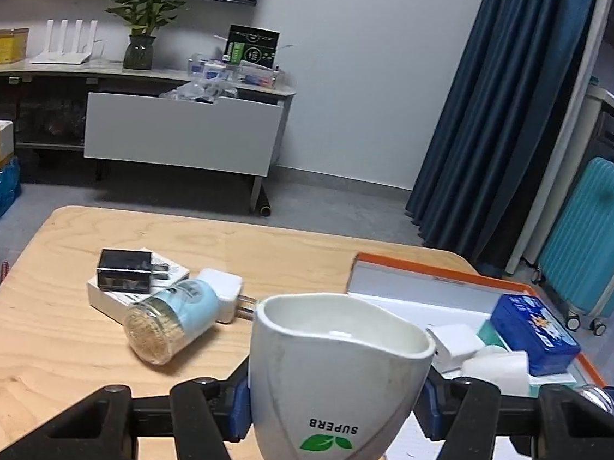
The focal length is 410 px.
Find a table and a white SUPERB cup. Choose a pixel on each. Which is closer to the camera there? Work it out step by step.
Table: at (43, 360), depth ≈ 23.1 cm
White SUPERB cup: at (338, 387), depth ≈ 10.3 cm
Compare the depths: 10.3 < 23.1
Closer: white SUPERB cup
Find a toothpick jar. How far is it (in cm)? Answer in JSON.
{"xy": [172, 322], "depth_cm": 25.7}
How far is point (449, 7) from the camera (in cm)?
135.4
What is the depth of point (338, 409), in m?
0.105
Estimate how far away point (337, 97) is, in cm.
153.1
